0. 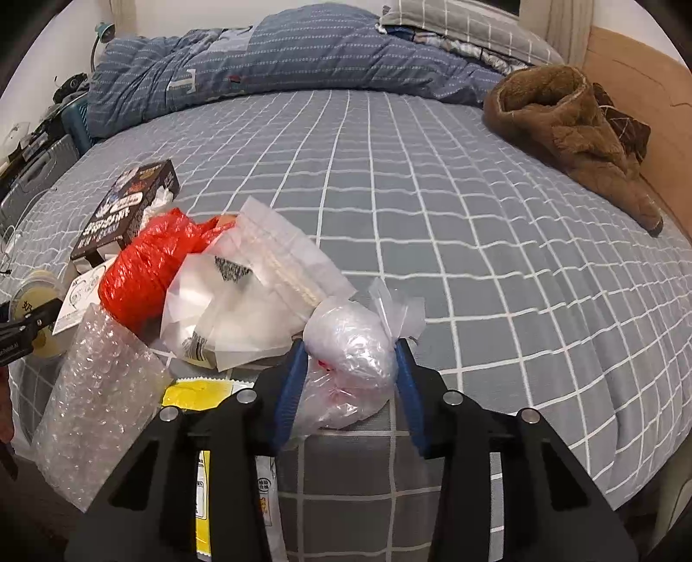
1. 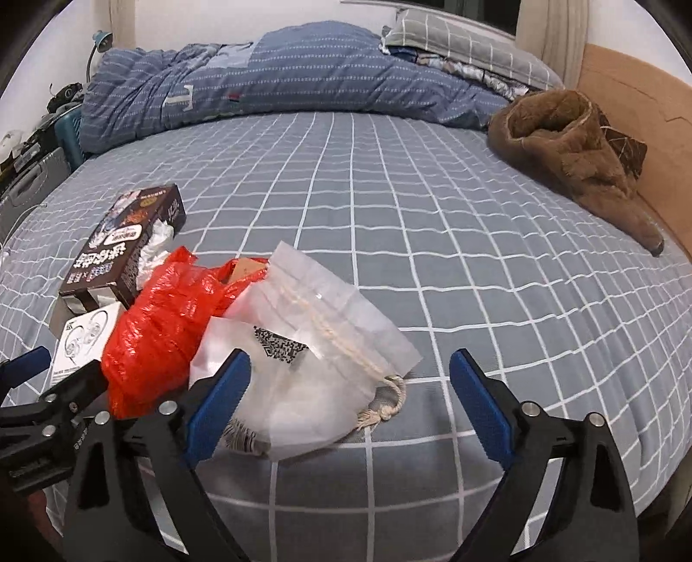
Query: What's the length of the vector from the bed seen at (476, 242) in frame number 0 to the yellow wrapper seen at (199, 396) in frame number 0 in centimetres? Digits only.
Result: 24.6
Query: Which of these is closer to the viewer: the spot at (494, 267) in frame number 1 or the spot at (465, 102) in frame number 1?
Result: spot at (494, 267) in frame number 1
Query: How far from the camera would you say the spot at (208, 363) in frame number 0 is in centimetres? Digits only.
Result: 12.8
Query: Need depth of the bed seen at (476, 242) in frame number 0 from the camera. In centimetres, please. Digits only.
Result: 22.5
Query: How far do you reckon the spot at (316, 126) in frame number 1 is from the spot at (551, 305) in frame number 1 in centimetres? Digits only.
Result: 57.4
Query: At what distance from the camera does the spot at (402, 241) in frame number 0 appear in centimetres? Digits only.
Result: 22.2
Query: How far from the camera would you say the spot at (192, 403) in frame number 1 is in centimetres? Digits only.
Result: 6.6
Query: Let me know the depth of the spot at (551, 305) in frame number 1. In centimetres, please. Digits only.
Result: 19.5
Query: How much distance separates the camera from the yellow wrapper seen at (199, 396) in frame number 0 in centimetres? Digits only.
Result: 12.2
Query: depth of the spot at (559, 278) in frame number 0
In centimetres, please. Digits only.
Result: 19.8
